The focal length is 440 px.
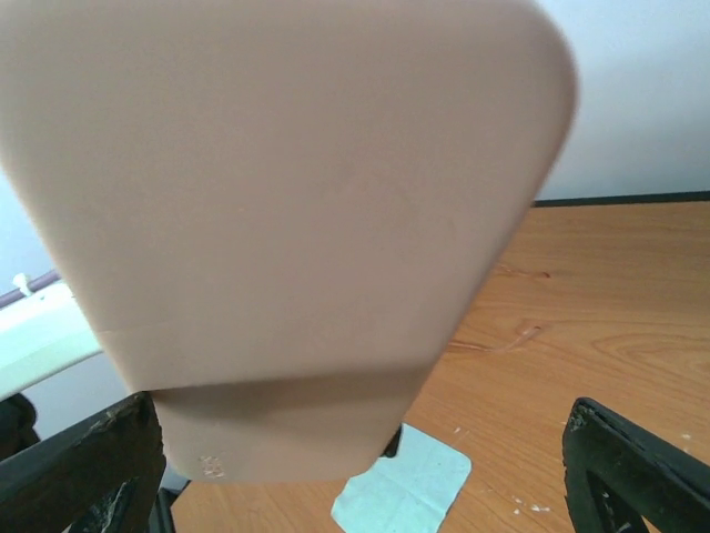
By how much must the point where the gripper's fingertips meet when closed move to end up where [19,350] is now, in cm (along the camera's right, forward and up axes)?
(-22.1, 18.5, -2.4)

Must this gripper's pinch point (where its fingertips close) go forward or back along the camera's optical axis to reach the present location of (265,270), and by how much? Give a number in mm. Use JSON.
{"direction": "back", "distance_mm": 21}

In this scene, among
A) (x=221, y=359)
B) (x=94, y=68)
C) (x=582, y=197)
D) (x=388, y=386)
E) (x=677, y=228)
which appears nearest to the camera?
(x=94, y=68)

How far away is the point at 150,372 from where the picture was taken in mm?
93

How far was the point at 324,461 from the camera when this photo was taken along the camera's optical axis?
0.495ft

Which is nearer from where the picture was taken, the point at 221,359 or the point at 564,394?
the point at 221,359

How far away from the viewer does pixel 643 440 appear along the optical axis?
72 mm

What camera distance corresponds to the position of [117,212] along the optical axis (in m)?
0.063

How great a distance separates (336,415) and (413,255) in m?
0.069

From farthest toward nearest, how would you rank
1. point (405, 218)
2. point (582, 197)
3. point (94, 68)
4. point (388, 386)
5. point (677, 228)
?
1. point (582, 197)
2. point (677, 228)
3. point (388, 386)
4. point (405, 218)
5. point (94, 68)

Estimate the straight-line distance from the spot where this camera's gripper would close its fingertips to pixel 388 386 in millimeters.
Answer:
20

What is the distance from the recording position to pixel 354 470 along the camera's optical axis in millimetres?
160

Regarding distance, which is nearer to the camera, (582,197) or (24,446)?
(24,446)

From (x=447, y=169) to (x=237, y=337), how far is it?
5.3 centimetres

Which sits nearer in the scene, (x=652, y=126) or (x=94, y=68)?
(x=94, y=68)

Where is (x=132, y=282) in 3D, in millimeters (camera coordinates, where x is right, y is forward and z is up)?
(-38, 74, -3)

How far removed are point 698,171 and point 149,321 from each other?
0.582 m

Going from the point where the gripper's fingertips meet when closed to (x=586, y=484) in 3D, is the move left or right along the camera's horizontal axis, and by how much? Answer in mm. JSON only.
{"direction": "right", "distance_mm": 44}

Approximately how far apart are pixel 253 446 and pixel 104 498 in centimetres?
6.0

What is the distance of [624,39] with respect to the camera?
41.8 centimetres

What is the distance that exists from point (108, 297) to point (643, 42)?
0.511 m

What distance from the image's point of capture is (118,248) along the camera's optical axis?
0.068 m

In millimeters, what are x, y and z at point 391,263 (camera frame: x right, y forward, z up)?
(6, 78, 0)

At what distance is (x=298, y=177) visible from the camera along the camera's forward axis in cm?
6.2

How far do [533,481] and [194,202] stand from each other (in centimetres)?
41.5

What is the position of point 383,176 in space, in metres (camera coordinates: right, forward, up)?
(0.004, 0.063, 0.013)

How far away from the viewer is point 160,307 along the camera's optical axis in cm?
7.9
